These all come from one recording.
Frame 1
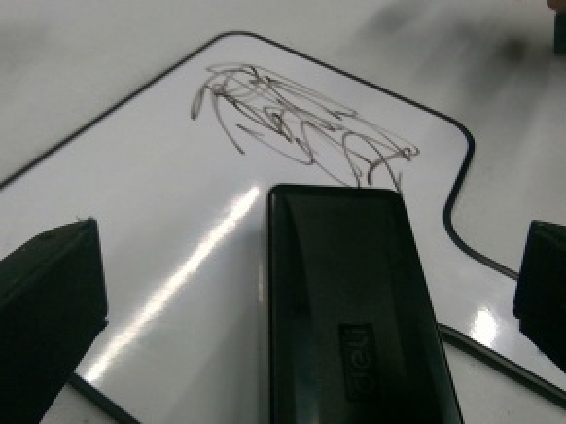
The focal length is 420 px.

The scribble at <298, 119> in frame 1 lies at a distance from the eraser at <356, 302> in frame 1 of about 0.119 meters.
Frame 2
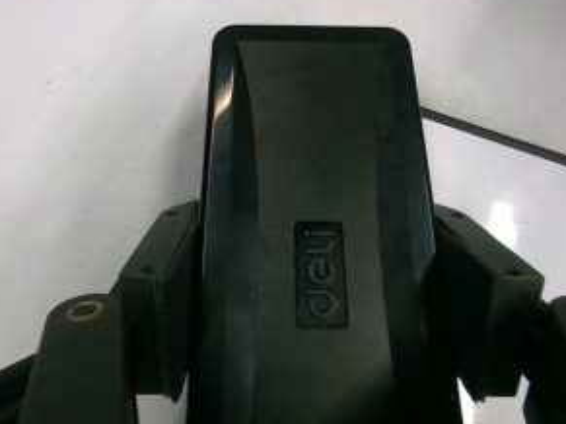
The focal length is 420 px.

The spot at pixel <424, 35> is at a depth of 0.146 meters.
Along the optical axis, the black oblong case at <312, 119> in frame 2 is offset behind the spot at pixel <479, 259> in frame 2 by 0.021 meters.
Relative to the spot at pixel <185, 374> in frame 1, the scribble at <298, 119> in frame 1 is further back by 0.083 meters.
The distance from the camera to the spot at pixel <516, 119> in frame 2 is 0.135 meters.
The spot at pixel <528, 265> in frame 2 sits 0.065 meters from the camera.
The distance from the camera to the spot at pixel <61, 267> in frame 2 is 0.116 meters.
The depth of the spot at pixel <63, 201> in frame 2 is 0.123 meters.
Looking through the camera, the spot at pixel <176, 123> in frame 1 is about 0.203 meters away.
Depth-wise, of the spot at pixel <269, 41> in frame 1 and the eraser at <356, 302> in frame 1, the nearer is the eraser at <356, 302> in frame 1.
